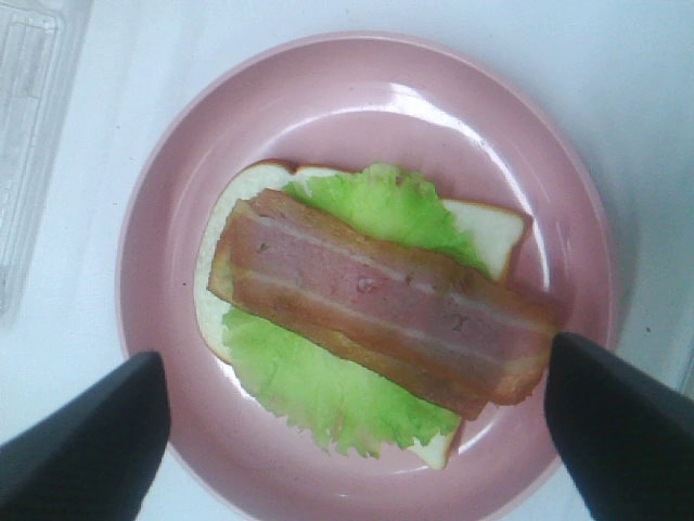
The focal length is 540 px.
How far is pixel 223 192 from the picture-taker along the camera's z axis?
24.5cm

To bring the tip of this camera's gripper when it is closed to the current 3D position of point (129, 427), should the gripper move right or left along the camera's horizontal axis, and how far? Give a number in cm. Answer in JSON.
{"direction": "left", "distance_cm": 4.0}

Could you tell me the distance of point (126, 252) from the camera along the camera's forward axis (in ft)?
0.794

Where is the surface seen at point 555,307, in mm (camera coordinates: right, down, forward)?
(84, 27, 220)

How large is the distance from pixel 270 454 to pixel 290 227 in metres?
0.104

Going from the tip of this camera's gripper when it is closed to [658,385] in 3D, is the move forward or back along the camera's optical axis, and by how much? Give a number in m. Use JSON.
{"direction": "back", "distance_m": 0.029}

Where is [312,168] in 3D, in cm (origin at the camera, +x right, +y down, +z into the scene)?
(-1.5, -3.1, 23.4)

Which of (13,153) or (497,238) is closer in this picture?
(497,238)

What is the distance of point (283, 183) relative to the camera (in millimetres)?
235

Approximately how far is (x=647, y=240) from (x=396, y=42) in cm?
13.0

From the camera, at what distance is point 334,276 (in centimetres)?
22.2

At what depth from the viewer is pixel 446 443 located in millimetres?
219

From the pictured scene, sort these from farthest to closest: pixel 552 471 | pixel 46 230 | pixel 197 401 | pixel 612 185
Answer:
pixel 46 230, pixel 197 401, pixel 612 185, pixel 552 471

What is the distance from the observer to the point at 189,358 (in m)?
0.253

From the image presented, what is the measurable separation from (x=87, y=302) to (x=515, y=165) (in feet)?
0.731

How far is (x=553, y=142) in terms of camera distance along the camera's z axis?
0.673ft

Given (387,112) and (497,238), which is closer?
(497,238)

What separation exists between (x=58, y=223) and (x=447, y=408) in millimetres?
220

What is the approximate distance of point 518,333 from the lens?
20.3 centimetres

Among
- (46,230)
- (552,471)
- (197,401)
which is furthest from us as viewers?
(46,230)

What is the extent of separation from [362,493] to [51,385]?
0.572 ft

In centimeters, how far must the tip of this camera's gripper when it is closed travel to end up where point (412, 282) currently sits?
9.8

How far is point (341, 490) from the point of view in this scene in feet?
0.783

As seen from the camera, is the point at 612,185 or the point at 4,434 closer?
the point at 612,185

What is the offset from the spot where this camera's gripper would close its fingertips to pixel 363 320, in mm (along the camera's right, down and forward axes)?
(7, 1, 98)

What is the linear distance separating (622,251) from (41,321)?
0.286m

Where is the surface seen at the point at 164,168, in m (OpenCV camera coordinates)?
(-0.082, -0.032, 0.244)
